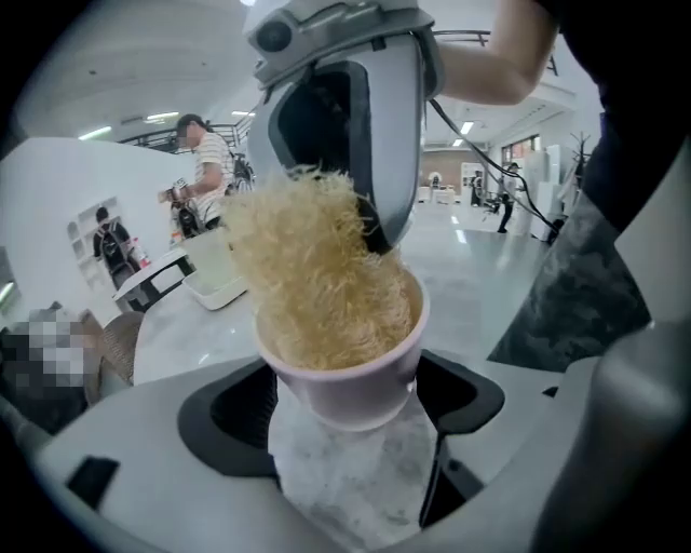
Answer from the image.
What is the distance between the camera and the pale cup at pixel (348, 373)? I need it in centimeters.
3.3 centimeters.
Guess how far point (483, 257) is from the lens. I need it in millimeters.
255 millimeters.
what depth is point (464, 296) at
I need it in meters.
0.184 meters.
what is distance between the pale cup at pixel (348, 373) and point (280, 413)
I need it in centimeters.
12.3 centimeters.
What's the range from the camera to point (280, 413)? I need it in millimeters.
101 millimeters.
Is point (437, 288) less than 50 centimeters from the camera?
Yes.
